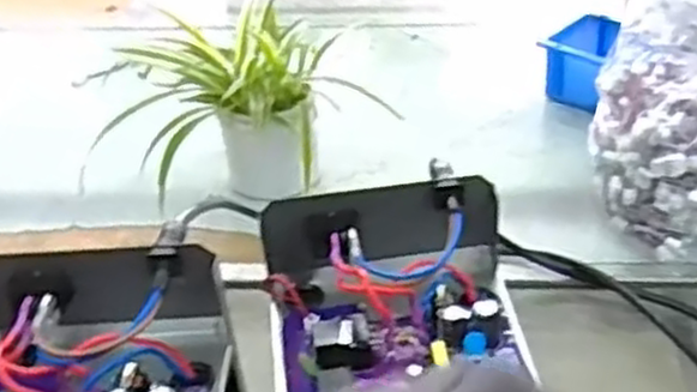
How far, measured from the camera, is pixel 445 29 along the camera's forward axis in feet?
3.918

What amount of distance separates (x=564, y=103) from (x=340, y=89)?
0.273m

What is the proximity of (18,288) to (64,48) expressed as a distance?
2.269 feet

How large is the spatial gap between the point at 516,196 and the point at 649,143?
16.6 centimetres

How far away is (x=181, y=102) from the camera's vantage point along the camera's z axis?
0.862 metres

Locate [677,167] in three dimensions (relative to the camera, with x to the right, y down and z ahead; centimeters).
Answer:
(26.9, -2.4, 69.6)

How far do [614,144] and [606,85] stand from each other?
2.24 inches

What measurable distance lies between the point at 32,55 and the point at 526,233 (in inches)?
27.36

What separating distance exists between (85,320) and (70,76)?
668 millimetres

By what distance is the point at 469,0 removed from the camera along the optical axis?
128.7 cm

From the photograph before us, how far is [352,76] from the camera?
3.296ft

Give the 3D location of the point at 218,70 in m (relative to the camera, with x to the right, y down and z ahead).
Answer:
(-0.120, -0.119, 0.849)

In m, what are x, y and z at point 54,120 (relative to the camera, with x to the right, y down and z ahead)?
(-0.360, -0.094, 1.130)

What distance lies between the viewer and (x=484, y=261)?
0.582m

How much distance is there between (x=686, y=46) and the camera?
73.9 centimetres

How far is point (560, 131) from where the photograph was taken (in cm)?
93.2

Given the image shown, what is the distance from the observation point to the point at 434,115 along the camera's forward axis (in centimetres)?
96.2

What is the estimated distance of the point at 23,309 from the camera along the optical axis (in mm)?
506
